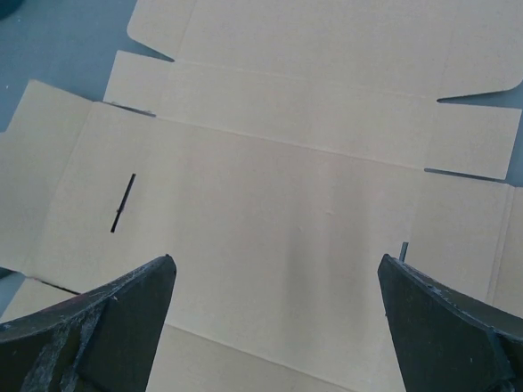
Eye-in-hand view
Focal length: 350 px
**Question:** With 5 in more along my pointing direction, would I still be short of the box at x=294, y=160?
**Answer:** yes

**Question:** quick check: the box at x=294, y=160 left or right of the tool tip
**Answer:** right

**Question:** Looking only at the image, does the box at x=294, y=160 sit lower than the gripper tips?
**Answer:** no

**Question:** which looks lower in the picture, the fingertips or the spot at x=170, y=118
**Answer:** the fingertips

